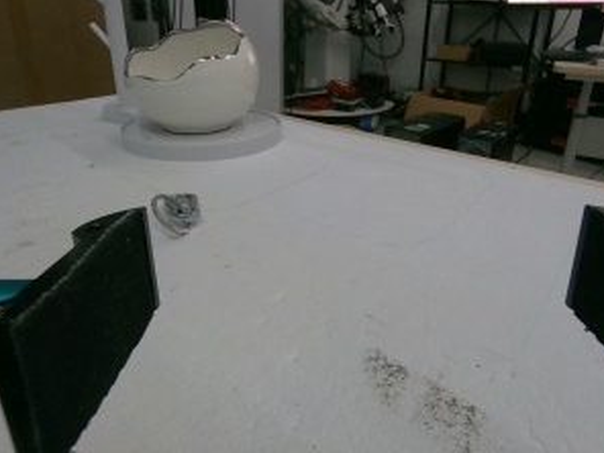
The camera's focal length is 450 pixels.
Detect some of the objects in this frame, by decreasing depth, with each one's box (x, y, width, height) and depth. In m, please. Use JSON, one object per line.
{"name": "white desk", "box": [286, 100, 108, 20], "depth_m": 3.171}
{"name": "cardboard box", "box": [437, 45, 36, 16], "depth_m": 3.006}
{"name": "black storage box", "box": [477, 41, 51, 26], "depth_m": 2.729}
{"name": "cardboard box", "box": [404, 86, 122, 43], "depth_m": 2.475}
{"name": "black storage box", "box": [384, 112, 81, 39], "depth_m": 1.744}
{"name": "black storage box", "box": [457, 122, 59, 39], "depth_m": 1.701}
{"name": "white ceramic bowl", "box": [124, 20, 135, 113], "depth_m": 0.401}
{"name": "silver metal ring", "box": [151, 194, 49, 41], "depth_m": 0.299}

